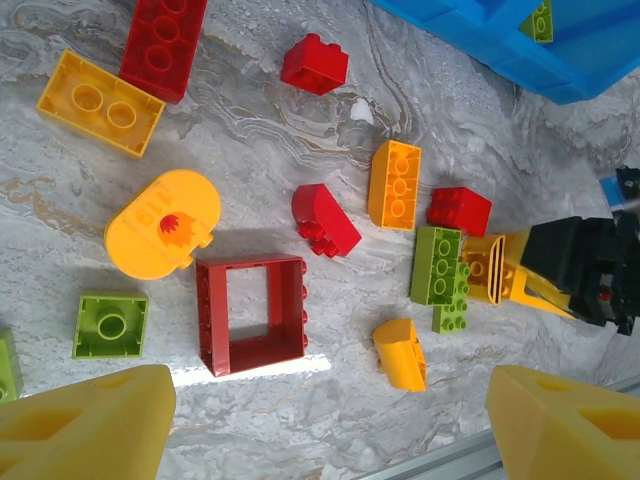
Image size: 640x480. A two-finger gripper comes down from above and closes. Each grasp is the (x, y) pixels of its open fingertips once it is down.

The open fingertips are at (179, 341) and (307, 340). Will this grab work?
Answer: Yes

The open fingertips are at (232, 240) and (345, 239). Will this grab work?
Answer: No

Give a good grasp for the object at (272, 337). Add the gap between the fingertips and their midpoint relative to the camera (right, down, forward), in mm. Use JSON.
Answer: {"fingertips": [[177, 309], [309, 289]], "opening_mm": 88, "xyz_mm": [-48, 37, 251]}

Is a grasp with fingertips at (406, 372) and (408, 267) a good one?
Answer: No

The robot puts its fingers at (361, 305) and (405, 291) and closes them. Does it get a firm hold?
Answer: No

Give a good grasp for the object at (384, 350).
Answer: [[393, 296], [394, 401]]

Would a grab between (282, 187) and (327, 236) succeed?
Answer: No

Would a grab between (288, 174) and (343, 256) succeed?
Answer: Yes

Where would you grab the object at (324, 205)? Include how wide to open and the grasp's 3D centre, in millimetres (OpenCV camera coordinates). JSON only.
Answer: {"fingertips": [[298, 162], [331, 272]], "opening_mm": 81, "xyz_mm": [-6, -14, 272]}

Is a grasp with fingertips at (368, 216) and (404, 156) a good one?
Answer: No

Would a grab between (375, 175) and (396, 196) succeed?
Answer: No

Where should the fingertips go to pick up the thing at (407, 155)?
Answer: [[387, 239], [392, 137]]

